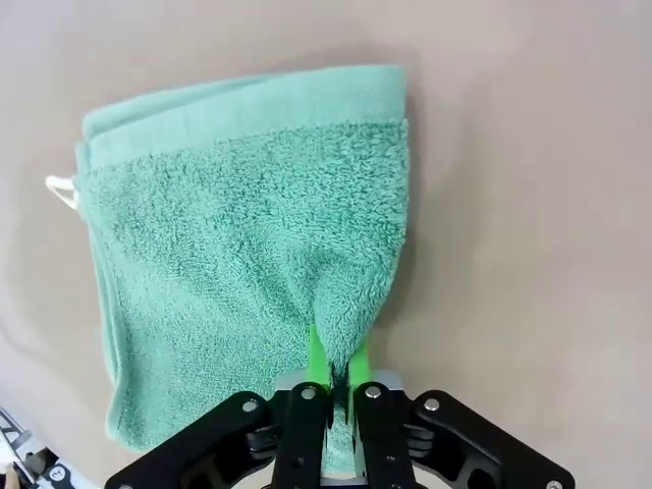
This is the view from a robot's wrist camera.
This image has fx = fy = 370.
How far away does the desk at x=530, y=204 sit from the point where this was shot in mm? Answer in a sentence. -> That's 127 mm.
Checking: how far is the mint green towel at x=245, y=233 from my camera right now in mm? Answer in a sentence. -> That's 141 mm.
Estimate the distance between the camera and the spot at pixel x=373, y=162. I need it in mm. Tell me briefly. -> Approximately 120 mm.
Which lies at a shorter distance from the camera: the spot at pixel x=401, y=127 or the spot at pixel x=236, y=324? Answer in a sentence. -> The spot at pixel x=401, y=127 is nearer.
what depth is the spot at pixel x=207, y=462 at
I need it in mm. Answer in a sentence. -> It's roughly 82 mm from the lens.
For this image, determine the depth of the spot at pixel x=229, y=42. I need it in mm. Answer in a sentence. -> The depth is 142 mm.
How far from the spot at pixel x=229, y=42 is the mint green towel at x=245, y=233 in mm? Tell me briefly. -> Looks like 87 mm.
